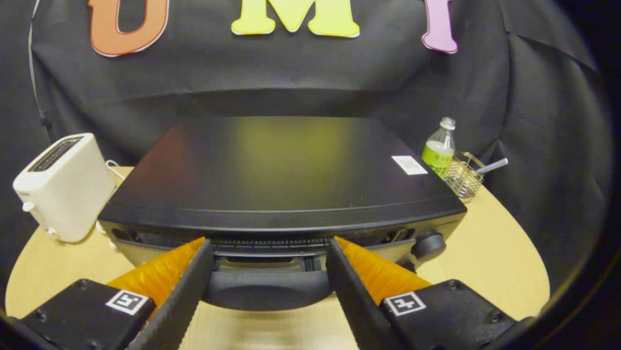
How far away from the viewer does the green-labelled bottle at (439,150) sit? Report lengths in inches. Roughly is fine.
15 in
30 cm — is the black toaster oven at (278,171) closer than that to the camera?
Yes
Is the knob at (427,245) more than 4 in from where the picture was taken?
Yes
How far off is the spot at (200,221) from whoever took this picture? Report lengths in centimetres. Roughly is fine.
15 cm
